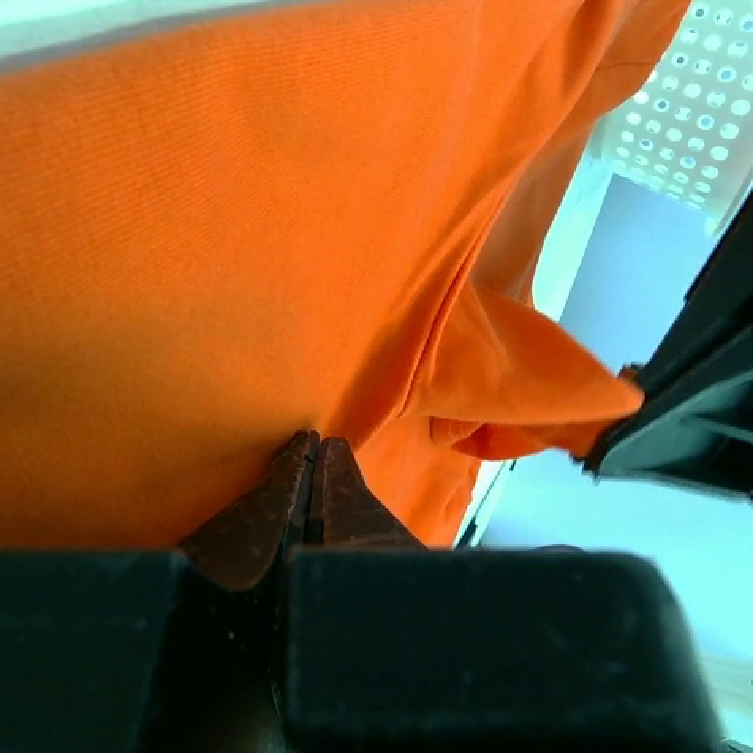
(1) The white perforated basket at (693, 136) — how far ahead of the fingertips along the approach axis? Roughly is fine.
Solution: approximately 24 centimetres
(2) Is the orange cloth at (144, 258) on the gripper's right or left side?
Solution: left
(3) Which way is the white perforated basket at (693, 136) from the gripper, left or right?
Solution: right
